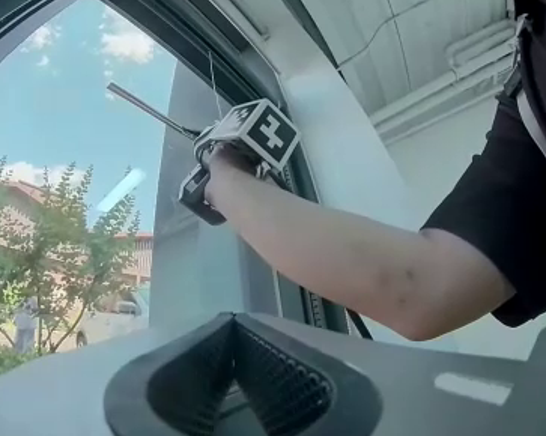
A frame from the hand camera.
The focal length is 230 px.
Of the pair the spot at (x=315, y=274) and the spot at (x=369, y=215), the one farther out is the spot at (x=369, y=215).
The spot at (x=349, y=68) appears at a camera distance of 60.5 inches.
From the camera's viewpoint, the closer of the spot at (x=235, y=136) and the spot at (x=319, y=193) is the spot at (x=235, y=136).
The spot at (x=266, y=95) appears at a camera distance of 28.3 inches.
The scene depth at the spot at (x=315, y=281) is 8.9 inches.
The distance of the spot at (x=369, y=215) from the spot at (x=315, y=281) is about 16.1 inches.
